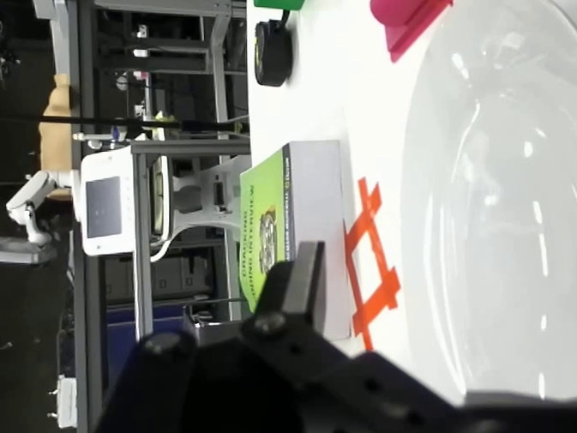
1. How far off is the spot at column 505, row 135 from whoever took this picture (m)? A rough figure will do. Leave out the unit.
0.27
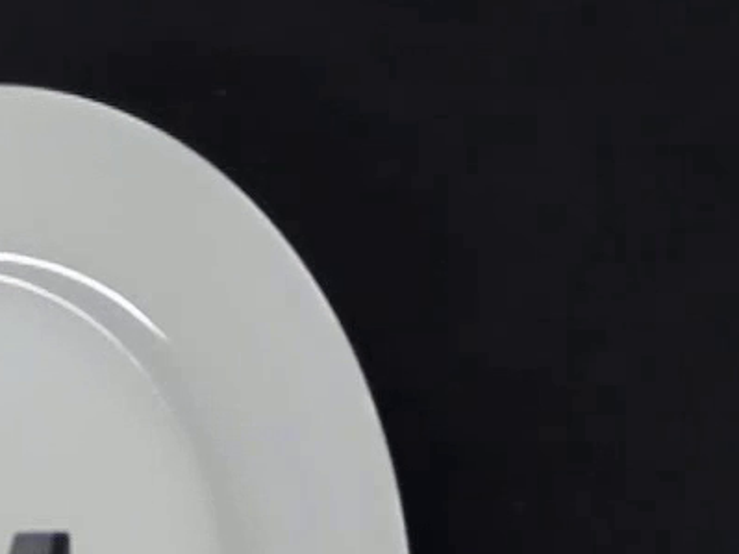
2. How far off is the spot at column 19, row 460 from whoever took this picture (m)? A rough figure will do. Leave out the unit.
0.26
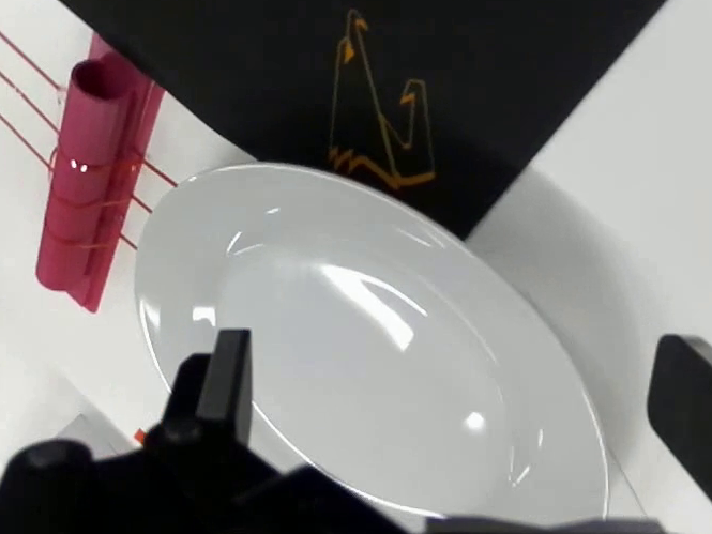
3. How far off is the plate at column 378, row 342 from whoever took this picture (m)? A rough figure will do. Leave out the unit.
0.33
